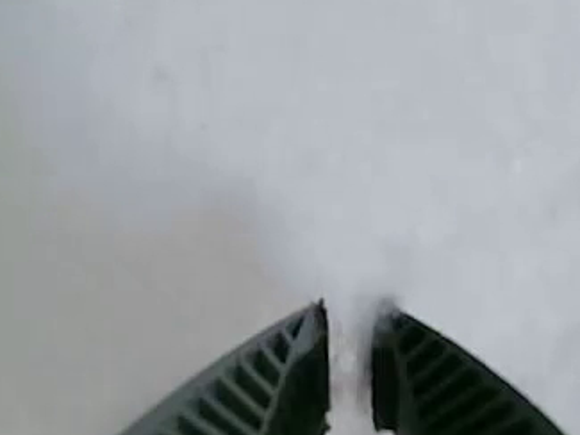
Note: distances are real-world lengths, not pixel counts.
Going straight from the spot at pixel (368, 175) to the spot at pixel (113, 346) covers 6 cm.
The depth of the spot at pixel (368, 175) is 16 cm.
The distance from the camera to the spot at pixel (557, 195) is 16 cm.
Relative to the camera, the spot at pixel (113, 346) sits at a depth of 16 cm.
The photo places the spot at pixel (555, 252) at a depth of 16 cm.
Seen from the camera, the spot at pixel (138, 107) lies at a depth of 17 cm.
